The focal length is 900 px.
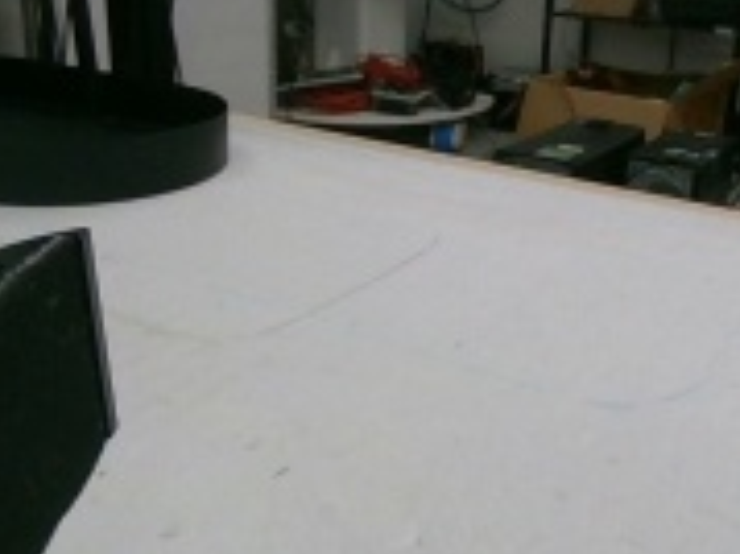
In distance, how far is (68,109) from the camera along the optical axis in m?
0.60

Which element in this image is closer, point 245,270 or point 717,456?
point 717,456

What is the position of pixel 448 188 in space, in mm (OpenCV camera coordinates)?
(41, -46, 459)

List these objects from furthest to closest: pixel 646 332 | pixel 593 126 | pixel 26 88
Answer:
1. pixel 593 126
2. pixel 26 88
3. pixel 646 332

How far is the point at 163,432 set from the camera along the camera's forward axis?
250 millimetres

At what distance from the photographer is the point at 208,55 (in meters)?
2.60

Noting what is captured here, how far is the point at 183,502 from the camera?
221mm

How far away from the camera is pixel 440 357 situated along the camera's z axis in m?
0.29

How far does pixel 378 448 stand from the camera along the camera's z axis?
0.24m

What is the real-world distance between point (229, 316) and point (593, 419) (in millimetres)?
132

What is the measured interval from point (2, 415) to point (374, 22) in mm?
3392

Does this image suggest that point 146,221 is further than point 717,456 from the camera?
Yes

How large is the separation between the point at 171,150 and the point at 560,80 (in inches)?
101.97

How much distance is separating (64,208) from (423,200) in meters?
0.17

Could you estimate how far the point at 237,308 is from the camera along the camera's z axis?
32.3 centimetres

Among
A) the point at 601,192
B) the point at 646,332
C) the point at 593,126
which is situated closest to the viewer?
the point at 646,332

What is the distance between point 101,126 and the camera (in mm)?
570

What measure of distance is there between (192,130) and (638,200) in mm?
226

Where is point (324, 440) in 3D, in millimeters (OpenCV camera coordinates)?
(-12, 43, 245)

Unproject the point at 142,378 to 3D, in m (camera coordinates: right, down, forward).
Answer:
(-0.067, 0.030, 0.277)

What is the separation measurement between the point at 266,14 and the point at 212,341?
8.335 ft

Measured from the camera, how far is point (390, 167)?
49.6 cm

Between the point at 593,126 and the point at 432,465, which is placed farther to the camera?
the point at 593,126
